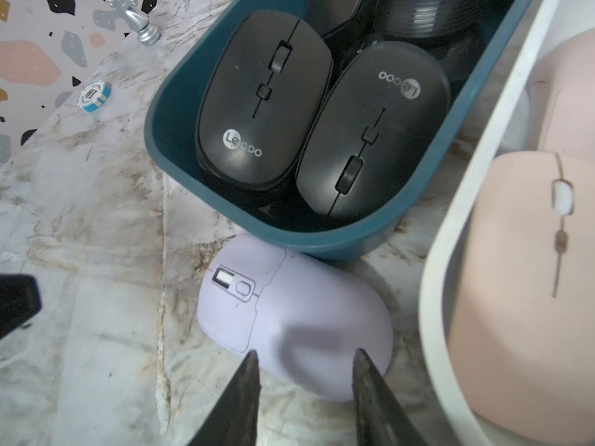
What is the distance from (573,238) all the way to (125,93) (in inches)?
15.56

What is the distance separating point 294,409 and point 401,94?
0.509 feet

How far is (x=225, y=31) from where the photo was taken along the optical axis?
0.170 m

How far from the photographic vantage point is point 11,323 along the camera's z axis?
9.4cm

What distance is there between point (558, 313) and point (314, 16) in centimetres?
20.4

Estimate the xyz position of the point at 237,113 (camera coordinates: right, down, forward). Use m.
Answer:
(-0.030, -0.050, 0.124)

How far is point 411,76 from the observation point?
0.374ft

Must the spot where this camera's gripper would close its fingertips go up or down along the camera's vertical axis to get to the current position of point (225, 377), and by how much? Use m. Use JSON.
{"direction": "down", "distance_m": 0.033}

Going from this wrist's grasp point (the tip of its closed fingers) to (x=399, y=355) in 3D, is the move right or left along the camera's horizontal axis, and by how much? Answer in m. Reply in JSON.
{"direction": "right", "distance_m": 0.048}

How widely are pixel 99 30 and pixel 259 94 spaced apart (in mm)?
434

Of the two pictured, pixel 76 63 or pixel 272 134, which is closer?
pixel 272 134

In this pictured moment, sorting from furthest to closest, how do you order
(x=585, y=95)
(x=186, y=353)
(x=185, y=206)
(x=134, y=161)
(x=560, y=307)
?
(x=134, y=161) > (x=185, y=206) > (x=186, y=353) > (x=585, y=95) > (x=560, y=307)

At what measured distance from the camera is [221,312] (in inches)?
5.07

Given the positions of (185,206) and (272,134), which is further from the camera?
(185,206)

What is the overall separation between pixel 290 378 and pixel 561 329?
0.345 feet

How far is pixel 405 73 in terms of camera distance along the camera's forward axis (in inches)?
4.51

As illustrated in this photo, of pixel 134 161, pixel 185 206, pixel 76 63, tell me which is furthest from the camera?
pixel 76 63

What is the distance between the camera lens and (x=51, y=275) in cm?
22.0

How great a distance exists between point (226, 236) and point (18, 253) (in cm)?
22.1

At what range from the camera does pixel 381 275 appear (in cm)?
14.2

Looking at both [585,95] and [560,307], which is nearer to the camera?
[560,307]

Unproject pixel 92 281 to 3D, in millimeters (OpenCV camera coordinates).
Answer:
(-163, 43, 204)

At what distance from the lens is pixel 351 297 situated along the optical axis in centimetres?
11.7

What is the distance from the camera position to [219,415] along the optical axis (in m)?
0.066

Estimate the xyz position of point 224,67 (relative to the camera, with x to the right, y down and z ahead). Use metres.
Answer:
(-0.037, -0.073, 0.127)

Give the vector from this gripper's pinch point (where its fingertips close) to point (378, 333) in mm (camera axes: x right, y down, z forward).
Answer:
(34, -2, 20)

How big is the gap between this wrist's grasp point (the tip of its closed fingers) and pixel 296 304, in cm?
2.5
